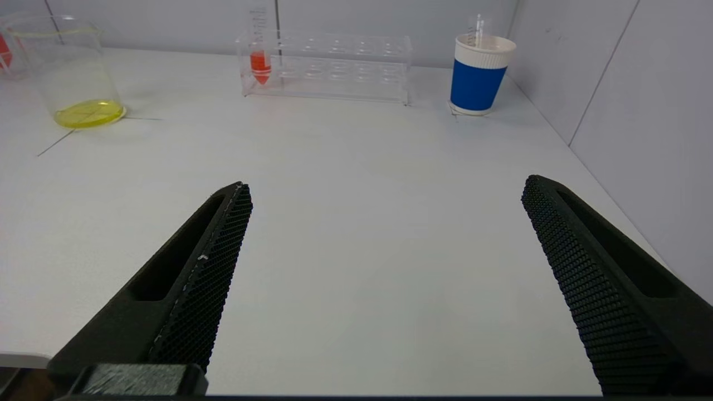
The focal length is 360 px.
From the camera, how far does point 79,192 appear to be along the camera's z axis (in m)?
0.329

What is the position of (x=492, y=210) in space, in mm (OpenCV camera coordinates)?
(125, 5, 341)

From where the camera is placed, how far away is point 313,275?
10.60 inches

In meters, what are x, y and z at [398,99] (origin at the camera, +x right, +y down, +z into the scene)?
(0.057, -0.153, 0.527)

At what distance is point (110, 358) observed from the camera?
64 millimetres

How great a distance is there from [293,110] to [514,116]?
1.004ft

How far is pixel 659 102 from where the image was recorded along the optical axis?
0.319 m

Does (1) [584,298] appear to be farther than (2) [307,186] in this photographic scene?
No

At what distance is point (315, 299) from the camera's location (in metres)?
0.253

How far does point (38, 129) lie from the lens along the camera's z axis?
41.4cm

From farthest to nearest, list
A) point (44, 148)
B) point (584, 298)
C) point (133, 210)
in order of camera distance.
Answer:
point (44, 148)
point (133, 210)
point (584, 298)

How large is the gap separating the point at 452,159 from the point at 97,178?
14.33 inches

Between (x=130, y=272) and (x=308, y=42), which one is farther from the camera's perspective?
(x=308, y=42)

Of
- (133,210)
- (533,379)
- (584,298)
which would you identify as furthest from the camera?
(133,210)

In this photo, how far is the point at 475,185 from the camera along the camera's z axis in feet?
1.221

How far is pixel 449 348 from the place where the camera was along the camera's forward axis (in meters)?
0.229

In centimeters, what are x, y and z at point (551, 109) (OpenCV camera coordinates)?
(26.5, -13.2, 49.7)

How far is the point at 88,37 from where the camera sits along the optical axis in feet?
1.263

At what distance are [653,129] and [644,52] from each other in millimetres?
77

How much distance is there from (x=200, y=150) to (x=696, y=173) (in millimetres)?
453

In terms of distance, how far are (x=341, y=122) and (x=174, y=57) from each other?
378mm

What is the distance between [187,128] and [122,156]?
3.18 inches

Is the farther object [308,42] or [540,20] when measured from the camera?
[308,42]
